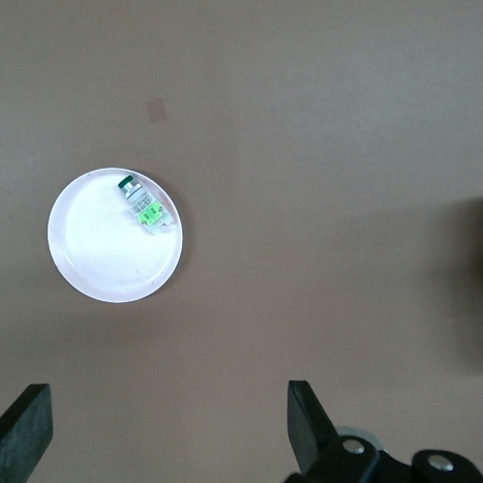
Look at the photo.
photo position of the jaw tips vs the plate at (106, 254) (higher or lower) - lower
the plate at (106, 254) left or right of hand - left
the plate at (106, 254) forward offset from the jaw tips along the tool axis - 401 mm
